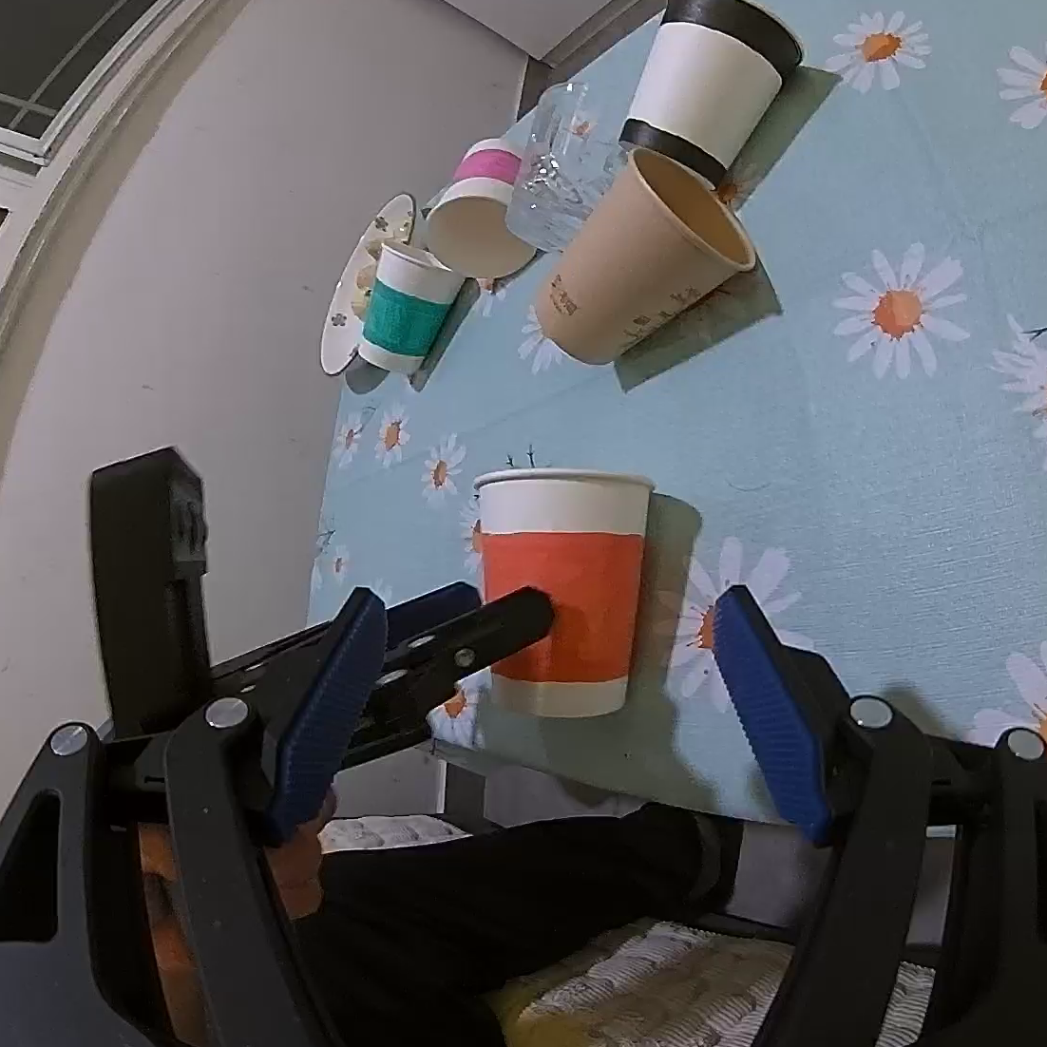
Determine the physical width of the brown cup at x=659, y=239. Answer in inches. Roughly is fine. Spell it out.
Two inches
Say the depth of the orange cup at x=560, y=531. Answer in inches. Roughly is fine. Spell it out.
Eight inches
I want to know how far the teal-sleeved cup at x=411, y=291 is from the camera. Answer in inches. Roughly is fine. Spell it out.
Sixteen inches
